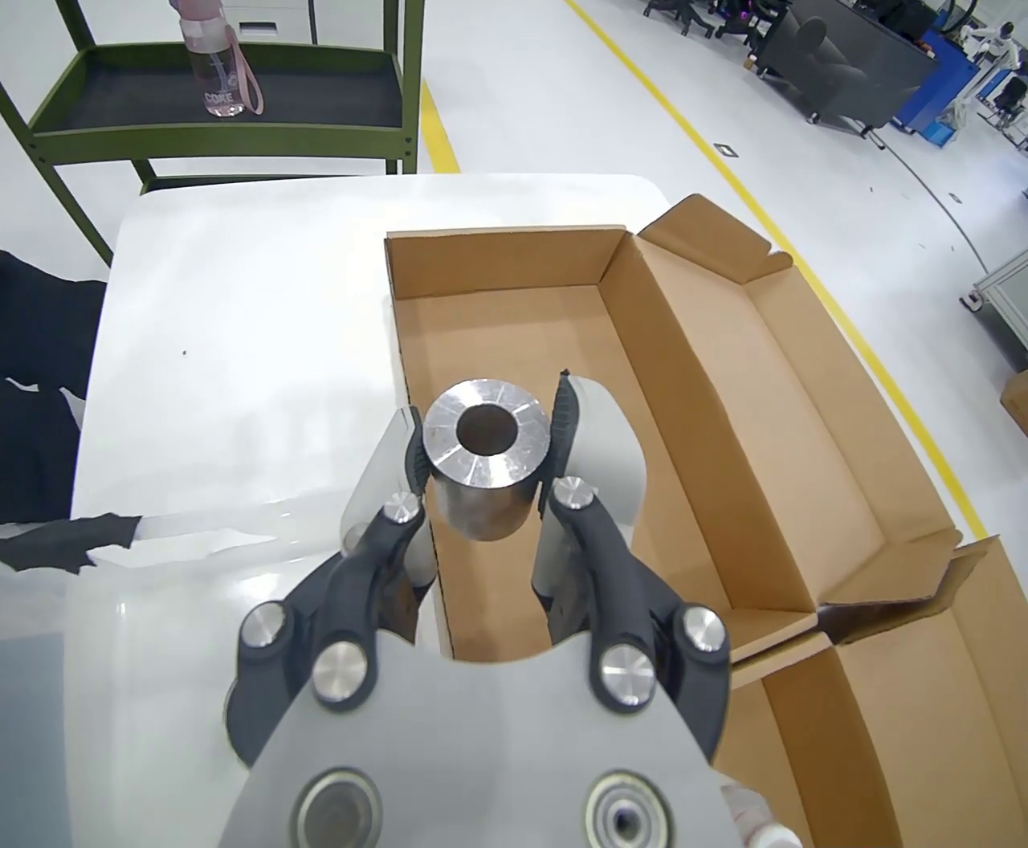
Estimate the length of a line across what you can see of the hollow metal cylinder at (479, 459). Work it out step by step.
True span ≈ 3.2 cm
Edge pixels: (429, 459), (544, 459)
Apparent span = 544 − 429 = 115 px
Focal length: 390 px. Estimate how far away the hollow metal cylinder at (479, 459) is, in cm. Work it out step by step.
Depth = focal length × true span ÷ apparent span = 390 × 3.2 ÷ 115 = 10.9 cm
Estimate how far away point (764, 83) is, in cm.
250.5
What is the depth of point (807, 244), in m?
1.589
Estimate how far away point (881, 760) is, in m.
0.177
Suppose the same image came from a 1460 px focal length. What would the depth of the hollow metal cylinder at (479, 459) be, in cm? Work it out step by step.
Depth = focal length × true span ÷ apparent span = 1460 × 3.2 ÷ 115 = 40.6 cm
